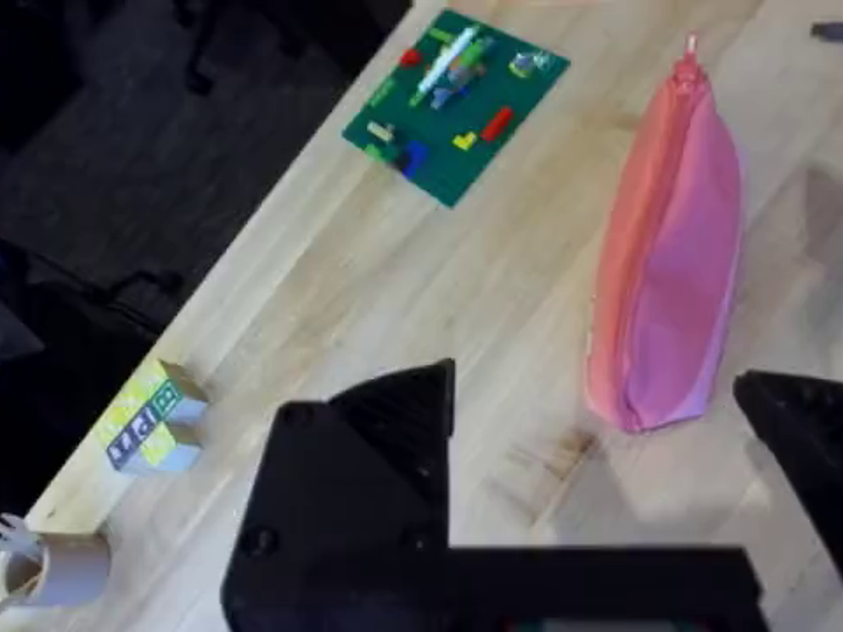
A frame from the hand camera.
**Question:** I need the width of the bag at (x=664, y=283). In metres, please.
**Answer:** 0.083 metres

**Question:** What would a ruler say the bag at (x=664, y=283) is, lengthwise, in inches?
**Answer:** 9.2 inches

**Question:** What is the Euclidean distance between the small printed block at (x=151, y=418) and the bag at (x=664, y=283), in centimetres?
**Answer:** 44.6 centimetres

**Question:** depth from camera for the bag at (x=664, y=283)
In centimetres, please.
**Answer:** 36.1 centimetres

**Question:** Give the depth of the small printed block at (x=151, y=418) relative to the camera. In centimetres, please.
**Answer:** 56.2 centimetres

